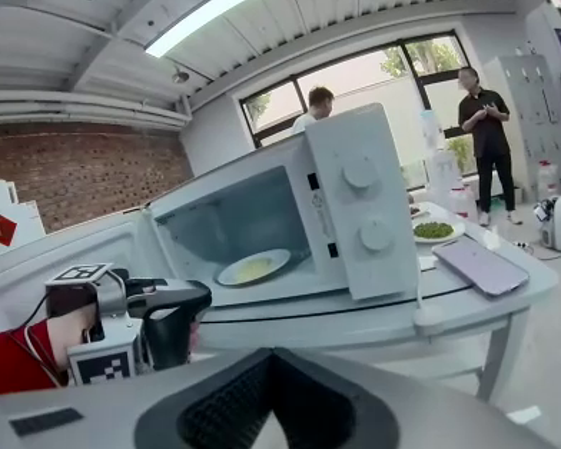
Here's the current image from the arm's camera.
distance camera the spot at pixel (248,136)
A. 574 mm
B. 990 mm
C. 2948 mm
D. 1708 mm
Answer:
C.
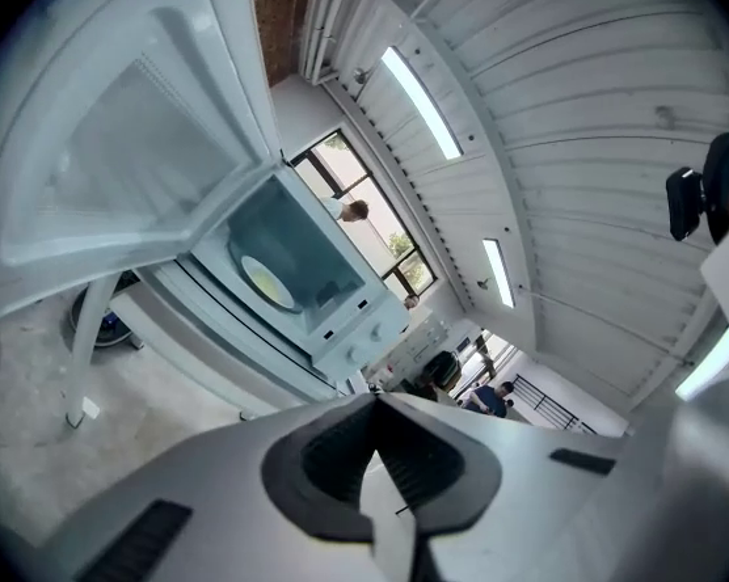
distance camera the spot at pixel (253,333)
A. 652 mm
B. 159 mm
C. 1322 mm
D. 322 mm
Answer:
D.
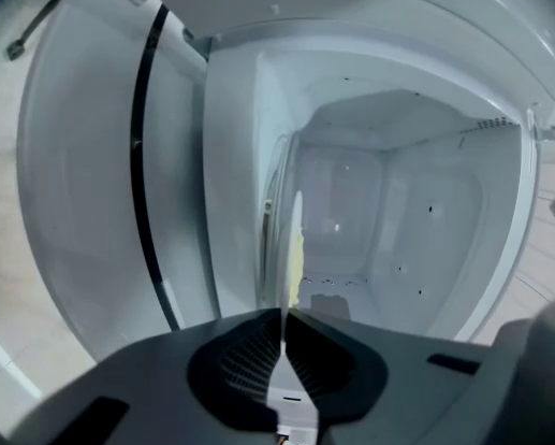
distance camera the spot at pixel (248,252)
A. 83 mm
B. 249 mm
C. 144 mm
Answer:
A.
